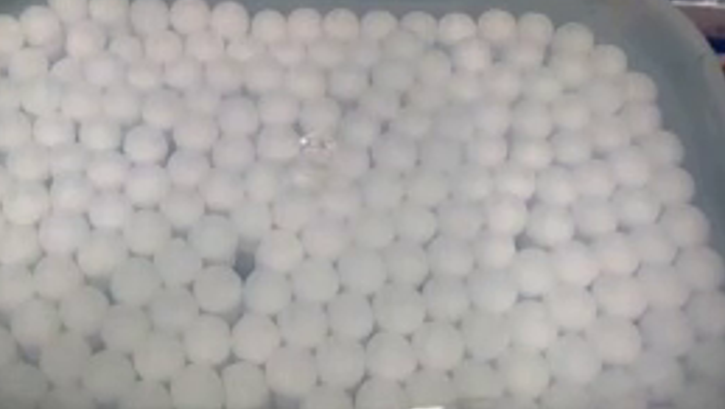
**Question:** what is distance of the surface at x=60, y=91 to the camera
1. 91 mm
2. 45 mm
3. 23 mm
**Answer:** 1. 91 mm

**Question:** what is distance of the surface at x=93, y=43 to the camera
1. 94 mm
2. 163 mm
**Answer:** 1. 94 mm

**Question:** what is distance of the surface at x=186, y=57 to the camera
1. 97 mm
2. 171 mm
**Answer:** 1. 97 mm

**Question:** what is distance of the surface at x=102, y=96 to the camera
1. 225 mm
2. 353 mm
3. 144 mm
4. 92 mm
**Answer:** 4. 92 mm

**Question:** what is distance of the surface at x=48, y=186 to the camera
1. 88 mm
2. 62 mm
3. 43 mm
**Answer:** 1. 88 mm

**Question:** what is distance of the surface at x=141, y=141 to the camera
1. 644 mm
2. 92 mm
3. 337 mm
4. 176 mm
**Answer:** 2. 92 mm

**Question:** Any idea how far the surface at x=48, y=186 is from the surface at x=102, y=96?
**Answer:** 11 mm

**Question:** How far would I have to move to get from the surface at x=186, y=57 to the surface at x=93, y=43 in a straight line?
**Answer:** 10 mm

